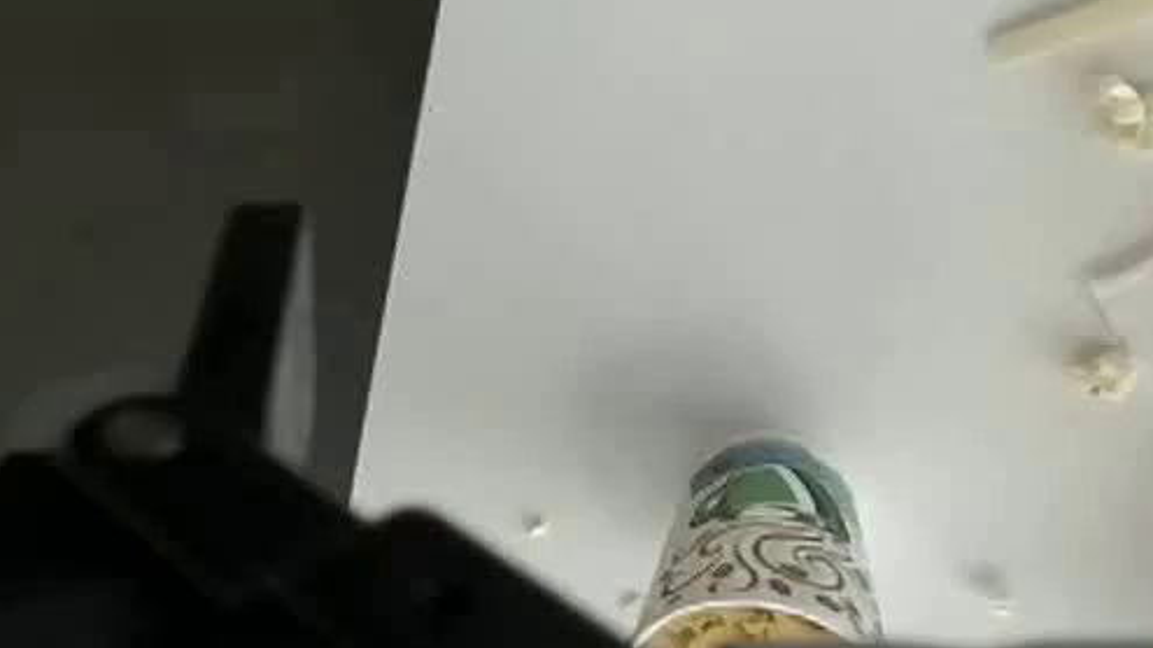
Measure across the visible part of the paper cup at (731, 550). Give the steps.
Actual size ≈ 6.7 cm
Edges: (661, 560), (862, 533)
Size in the image = √((862 - 661)² + (560 - 533)²) = 203 px
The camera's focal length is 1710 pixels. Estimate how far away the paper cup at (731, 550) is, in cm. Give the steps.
Distance from the camera = focal length × actual size / size in the image = 1710 × 6.7 / 203 = 56.4 cm
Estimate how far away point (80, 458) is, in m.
0.113
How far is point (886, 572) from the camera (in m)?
0.625
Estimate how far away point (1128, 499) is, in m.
0.592
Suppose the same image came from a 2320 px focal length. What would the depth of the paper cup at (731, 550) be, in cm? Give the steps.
Distance from the camera = focal length × actual size / size in the image = 2320 × 6.7 / 203 = 76.6 cm
